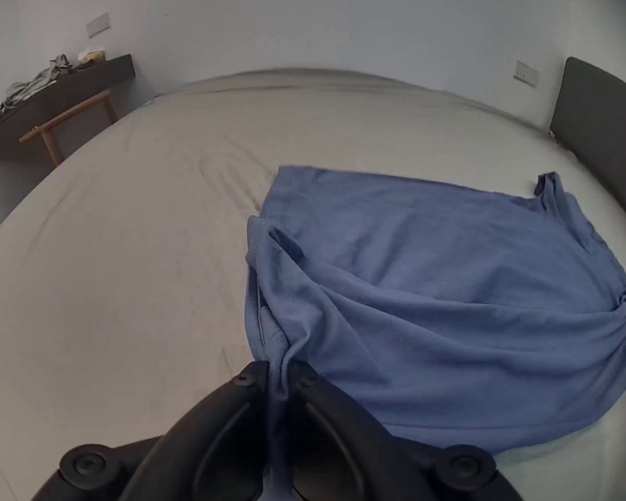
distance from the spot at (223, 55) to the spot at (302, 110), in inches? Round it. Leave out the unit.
30

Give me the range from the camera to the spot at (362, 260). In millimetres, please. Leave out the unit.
231

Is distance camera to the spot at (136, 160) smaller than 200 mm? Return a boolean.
false

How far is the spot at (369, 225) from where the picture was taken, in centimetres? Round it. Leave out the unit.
27

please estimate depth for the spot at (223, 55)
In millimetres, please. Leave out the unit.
893

